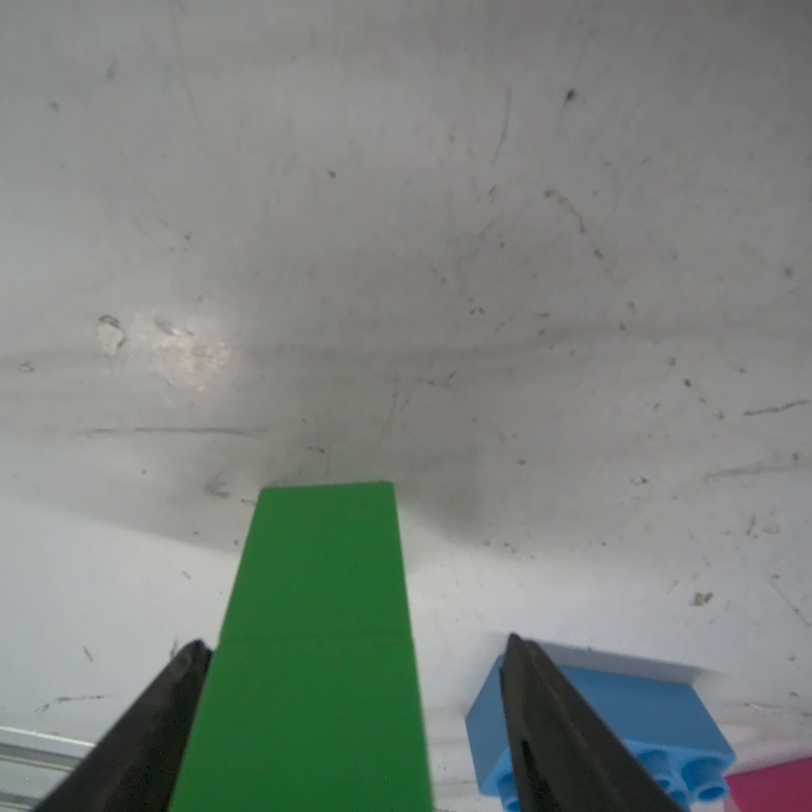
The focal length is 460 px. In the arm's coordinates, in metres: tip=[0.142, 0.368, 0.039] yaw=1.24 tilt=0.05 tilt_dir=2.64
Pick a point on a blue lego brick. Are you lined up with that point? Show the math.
Blue lego brick: at (652, 712)
Where the gripper would land: (364, 574)
Gap right in the picture ~ 0.081 m
Gap up in the picture ~ -0.040 m
Picture right, in the arm's axes = (cos(yaw), sin(yaw)) = (cos(1.24), sin(1.24)) = (0.325, 0.946)
Picture up, in the arm's axes = (-sin(yaw), cos(yaw)) = (-0.946, 0.325)
Move = gap right * picture right + gap up * picture up = 0.081 * (0.325, 0.946) + (-0.040) * (-0.946, 0.325) = (0.064, 0.064) m
Goal = tip + move = (0.142, 0.368) + (0.064, 0.064) = (0.206, 0.432) m
Distance to move = sqrt(0.064**2 + 0.064**2) = 0.091 m
Lined up (within 0.02 m)? 0.091 >= 0.02, so no
